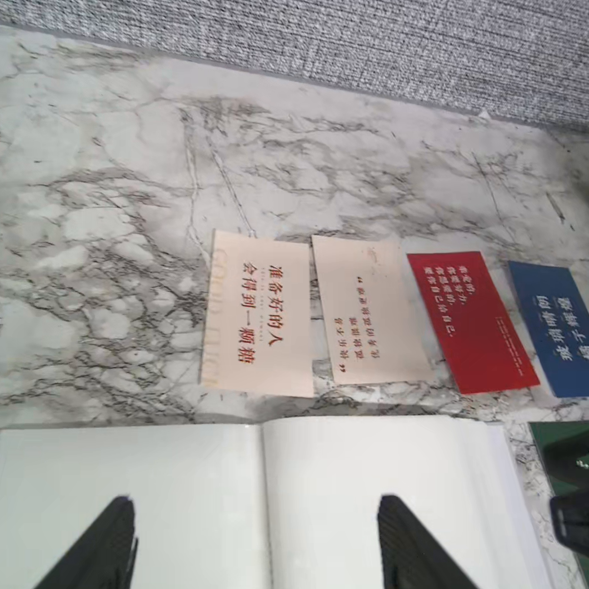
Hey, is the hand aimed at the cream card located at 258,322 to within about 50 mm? No.
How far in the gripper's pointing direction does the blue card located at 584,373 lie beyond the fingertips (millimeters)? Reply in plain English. In the pointing direction, the distance still to close between the jaws and the blue card located at 584,373 is 229 mm.
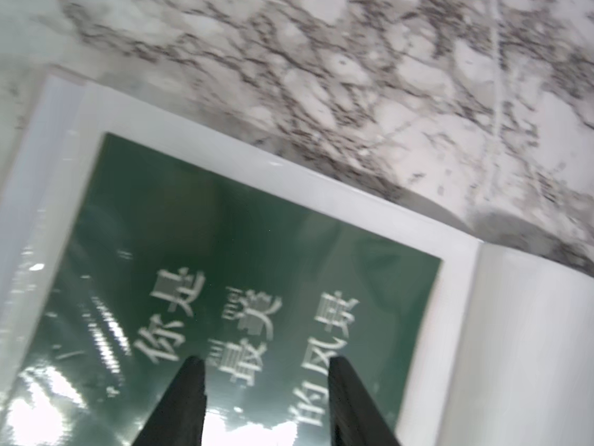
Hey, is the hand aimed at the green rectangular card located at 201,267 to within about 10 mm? No.
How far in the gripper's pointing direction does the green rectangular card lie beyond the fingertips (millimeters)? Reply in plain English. In the pointing direction, the distance still to close between the jaws and the green rectangular card is 36 mm.
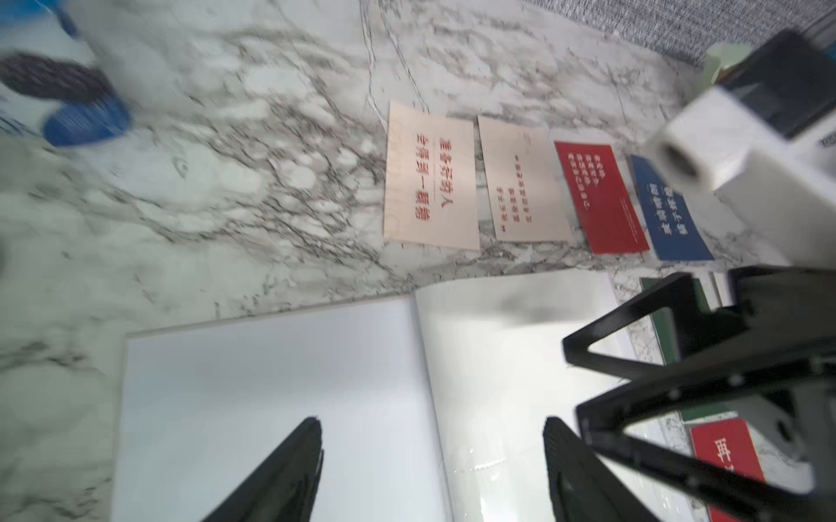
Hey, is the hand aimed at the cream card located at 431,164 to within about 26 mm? No.
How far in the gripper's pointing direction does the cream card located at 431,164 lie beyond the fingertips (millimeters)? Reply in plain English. In the pointing direction, the distance still to close between the jaws and the cream card located at 431,164 is 233 mm.
